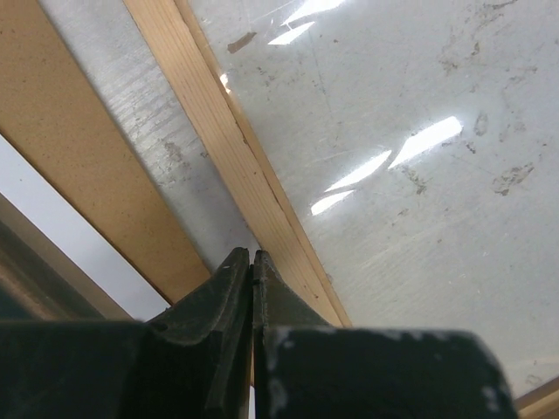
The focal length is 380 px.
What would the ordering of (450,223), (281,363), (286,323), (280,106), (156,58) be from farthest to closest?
(450,223)
(280,106)
(156,58)
(286,323)
(281,363)

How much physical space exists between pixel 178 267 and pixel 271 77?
8.8cm

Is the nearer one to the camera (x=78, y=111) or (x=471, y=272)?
(x=78, y=111)

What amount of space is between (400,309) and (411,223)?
1.78 inches

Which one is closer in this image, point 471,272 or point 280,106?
point 280,106

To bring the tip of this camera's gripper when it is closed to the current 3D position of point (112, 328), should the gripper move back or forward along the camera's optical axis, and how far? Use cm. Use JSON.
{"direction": "back", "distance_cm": 11.6}

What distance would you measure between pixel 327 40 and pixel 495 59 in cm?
7.7

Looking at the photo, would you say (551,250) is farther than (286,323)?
Yes

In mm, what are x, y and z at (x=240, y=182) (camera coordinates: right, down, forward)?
(-15, -11, 146)

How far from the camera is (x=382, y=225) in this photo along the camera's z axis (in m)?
0.177

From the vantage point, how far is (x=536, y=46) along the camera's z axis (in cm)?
17.0

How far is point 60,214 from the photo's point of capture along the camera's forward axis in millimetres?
145

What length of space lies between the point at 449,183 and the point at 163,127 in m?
0.130

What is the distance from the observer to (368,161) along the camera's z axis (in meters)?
0.169

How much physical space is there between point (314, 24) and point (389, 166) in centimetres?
6.8

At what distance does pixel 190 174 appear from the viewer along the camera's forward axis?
156 mm

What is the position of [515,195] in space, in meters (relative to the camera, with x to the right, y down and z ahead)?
(0.115, -0.007, 0.187)

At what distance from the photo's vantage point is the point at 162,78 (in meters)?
0.145

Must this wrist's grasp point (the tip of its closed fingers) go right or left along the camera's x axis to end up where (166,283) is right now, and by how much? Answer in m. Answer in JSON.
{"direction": "left", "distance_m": 0.038}

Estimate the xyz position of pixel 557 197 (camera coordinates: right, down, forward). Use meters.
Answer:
(0.138, -0.006, 0.191)

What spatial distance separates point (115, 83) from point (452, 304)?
18.7cm

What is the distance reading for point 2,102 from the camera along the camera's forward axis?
133 mm

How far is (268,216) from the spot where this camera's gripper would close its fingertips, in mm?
17

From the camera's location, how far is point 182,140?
15.2cm

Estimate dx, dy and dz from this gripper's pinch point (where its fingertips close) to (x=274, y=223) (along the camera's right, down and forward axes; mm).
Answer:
(9, -13, 2)

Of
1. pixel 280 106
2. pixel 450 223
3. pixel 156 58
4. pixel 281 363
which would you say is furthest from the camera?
pixel 450 223

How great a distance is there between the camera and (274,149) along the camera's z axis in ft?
0.524
